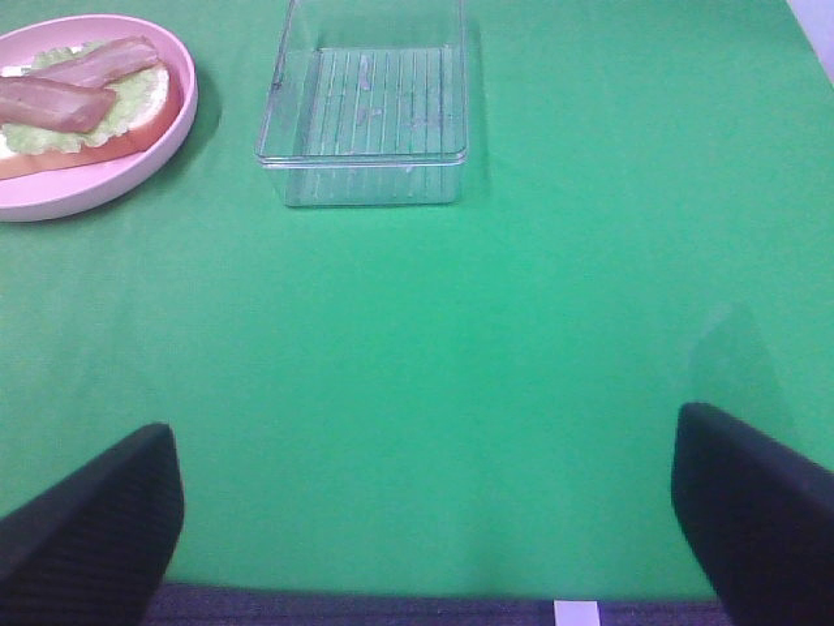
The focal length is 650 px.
How far must the jaws travel forward to reach the level of the pink plate @ (61, 192)?

around 0.347 m

Which way must you shift to be aligned with the pink plate @ (61, 192): left or right?

left

